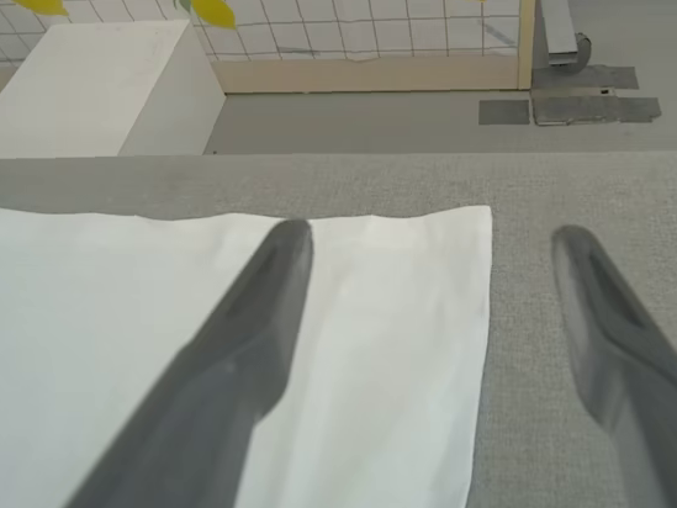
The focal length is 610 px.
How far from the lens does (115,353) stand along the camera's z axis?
11.39 inches

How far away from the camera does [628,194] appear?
0.290 m

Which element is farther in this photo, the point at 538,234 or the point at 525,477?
the point at 538,234

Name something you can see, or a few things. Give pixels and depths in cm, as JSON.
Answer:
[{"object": "white box", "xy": [95, 94], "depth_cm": 75.2}]

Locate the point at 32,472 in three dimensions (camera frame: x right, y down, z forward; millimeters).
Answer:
(-120, 86, 265)

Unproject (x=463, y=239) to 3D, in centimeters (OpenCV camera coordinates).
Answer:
(6.1, -0.6, 28.8)

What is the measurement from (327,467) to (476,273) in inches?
4.07

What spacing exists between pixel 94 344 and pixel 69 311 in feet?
0.085

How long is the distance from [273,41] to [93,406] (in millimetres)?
629

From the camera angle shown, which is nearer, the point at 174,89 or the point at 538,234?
the point at 538,234

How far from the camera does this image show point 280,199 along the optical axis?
328 mm

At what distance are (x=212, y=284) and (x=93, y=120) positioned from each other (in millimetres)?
510

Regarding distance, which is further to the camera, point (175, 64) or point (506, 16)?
point (175, 64)

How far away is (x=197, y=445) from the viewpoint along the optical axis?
7.6 centimetres

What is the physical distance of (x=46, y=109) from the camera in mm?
755

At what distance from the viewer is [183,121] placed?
0.806 metres

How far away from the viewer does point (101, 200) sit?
1.168ft

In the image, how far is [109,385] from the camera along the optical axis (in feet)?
0.919
